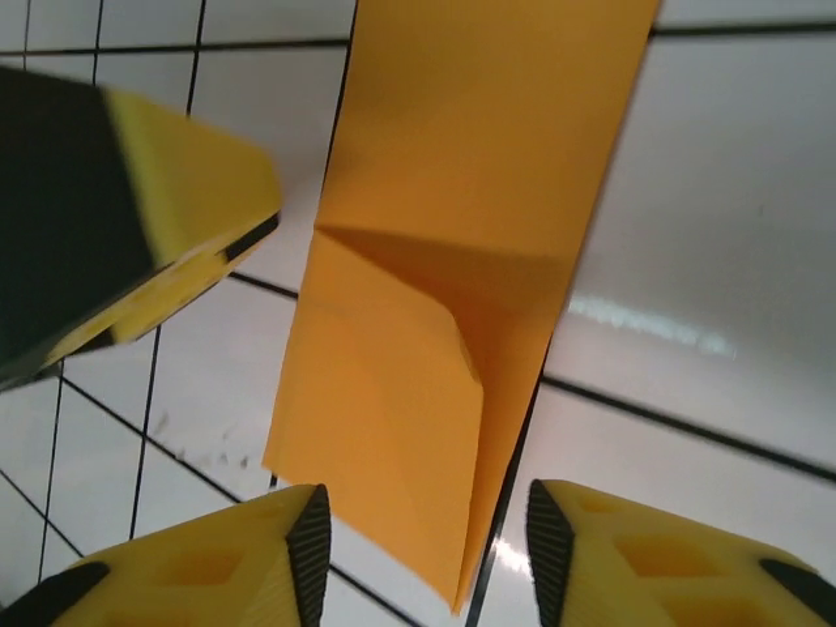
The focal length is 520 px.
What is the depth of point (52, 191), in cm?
9.4
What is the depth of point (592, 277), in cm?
14.8
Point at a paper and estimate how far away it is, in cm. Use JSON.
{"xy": [483, 110], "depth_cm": 16.5}
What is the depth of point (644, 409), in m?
0.141
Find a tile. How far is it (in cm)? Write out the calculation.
Position in the image: (700, 316)
Edge pixels: (691, 43), (691, 418)
Size in pixels = 418 - 43 = 375 px
Physical size ≈ 9.8 cm
Depth = focal length * physical size / size in pixels = 520 * 9.8 / 375 = 13.6 cm
